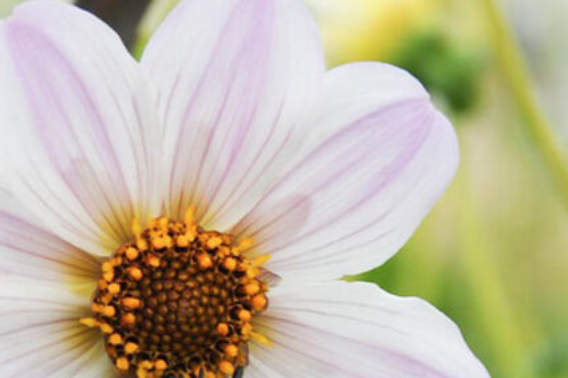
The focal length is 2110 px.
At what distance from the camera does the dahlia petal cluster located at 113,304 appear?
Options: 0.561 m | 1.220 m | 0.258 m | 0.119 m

0.258 m

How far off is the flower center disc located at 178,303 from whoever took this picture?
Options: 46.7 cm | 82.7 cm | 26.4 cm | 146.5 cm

26.4 cm

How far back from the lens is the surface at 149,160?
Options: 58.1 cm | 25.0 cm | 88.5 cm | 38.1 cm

25.0 cm

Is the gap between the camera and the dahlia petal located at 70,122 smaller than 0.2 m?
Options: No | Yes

No

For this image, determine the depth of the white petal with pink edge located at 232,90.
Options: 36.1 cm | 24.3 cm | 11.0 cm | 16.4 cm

24.3 cm

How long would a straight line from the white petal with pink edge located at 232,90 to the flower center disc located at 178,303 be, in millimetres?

32 mm

